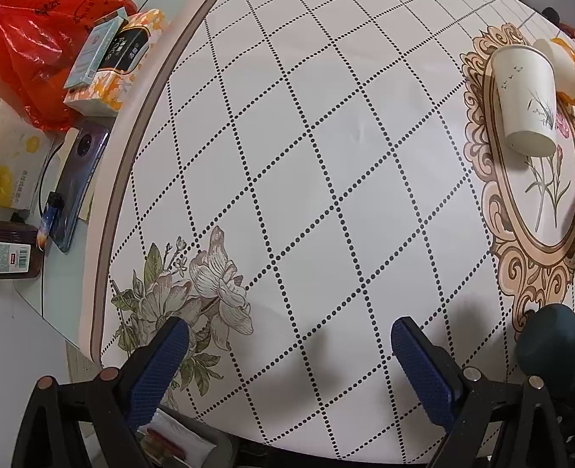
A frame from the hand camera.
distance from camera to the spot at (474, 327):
6.3 in.
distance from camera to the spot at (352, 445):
6.5 in.
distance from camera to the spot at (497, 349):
6.0 in.
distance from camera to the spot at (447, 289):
6.6 in.
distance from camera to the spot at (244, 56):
8.3 in.
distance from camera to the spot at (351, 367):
6.8 in.
